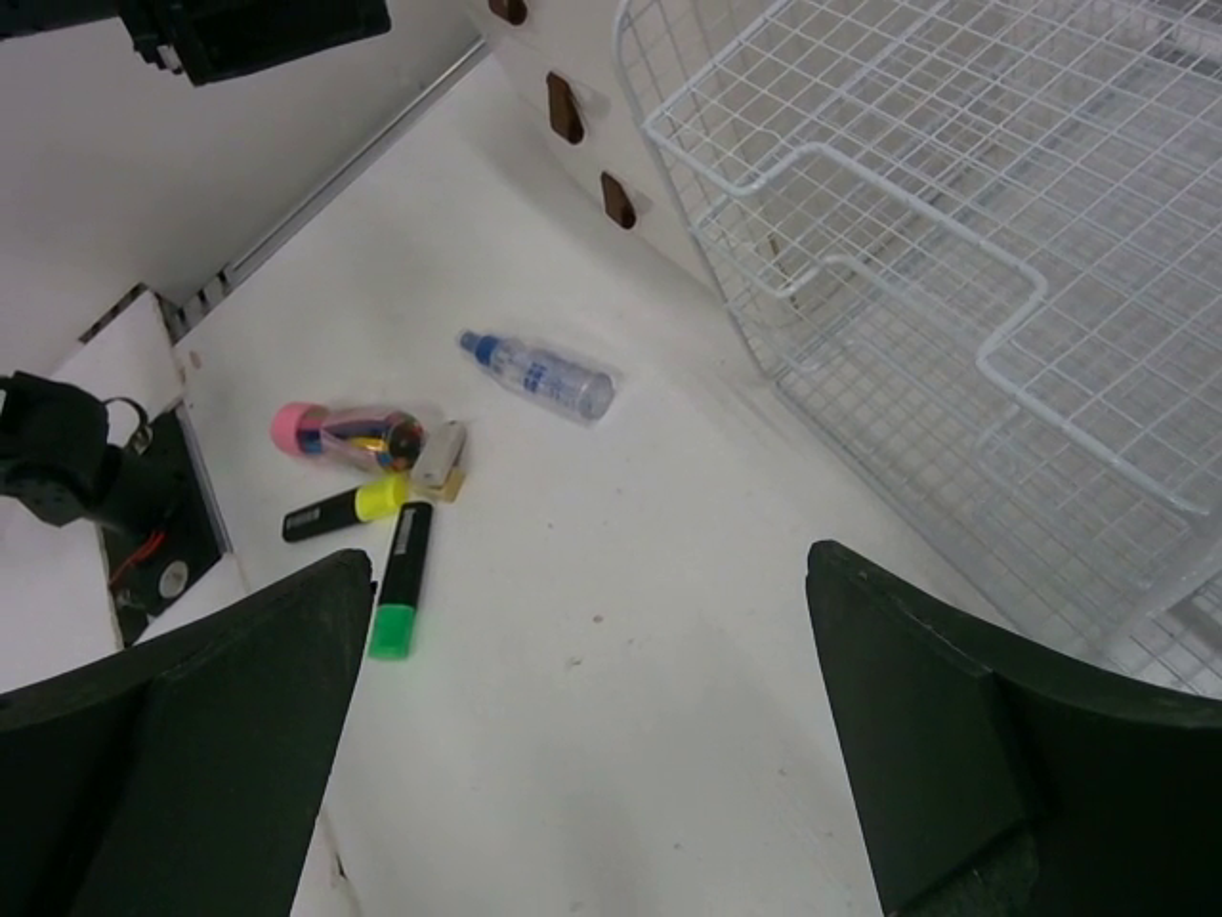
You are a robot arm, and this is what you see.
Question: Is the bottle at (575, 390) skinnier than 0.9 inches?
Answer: Nope.

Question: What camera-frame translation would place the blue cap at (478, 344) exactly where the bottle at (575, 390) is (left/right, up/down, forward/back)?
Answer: Right 2.8 inches; down 1.4 inches; back 1.6 inches.

